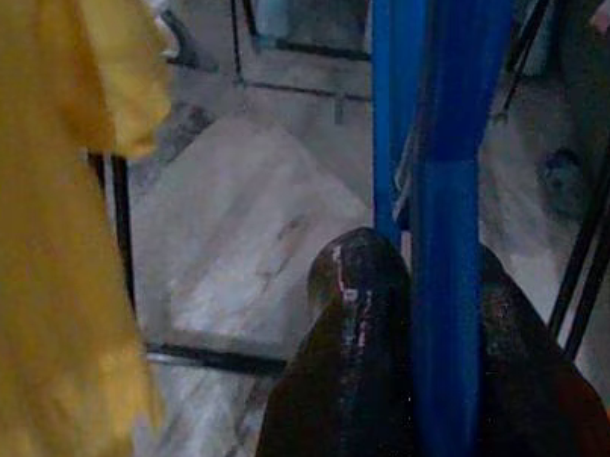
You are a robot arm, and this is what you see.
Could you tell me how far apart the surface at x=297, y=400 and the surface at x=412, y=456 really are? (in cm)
1.3 cm.
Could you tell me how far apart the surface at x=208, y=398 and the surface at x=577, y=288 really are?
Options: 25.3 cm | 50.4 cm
50.4 cm
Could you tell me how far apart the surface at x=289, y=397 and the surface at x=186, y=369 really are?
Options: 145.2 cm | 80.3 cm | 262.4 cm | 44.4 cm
80.3 cm
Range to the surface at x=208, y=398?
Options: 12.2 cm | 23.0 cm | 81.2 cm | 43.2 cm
81.2 cm
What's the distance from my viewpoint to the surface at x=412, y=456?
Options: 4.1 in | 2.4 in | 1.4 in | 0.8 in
2.4 in
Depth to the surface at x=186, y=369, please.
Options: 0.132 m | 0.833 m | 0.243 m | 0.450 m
0.833 m
